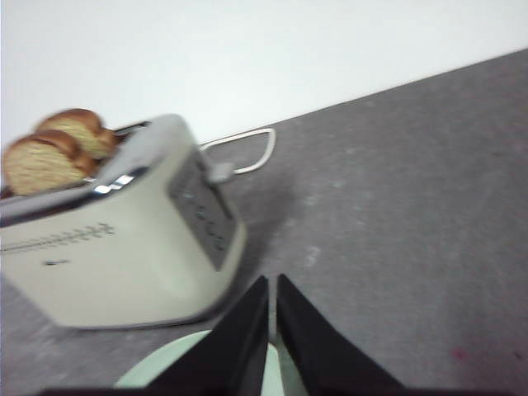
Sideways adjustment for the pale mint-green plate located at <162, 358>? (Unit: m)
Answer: left: 0.101 metres
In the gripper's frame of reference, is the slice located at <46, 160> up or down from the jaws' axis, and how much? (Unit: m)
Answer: down: 0.022 metres
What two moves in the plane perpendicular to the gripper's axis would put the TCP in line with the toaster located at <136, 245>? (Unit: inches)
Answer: left: 4.6 inches and down: 3.4 inches
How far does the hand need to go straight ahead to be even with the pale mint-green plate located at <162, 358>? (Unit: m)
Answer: 0.164 metres
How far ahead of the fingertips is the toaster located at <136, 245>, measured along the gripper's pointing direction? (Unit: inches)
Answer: 7.3 inches
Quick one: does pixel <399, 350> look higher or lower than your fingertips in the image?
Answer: lower
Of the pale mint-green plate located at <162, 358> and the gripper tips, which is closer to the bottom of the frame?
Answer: the pale mint-green plate located at <162, 358>
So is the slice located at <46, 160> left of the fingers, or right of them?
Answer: left
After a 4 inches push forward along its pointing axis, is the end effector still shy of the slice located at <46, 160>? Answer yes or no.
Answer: yes
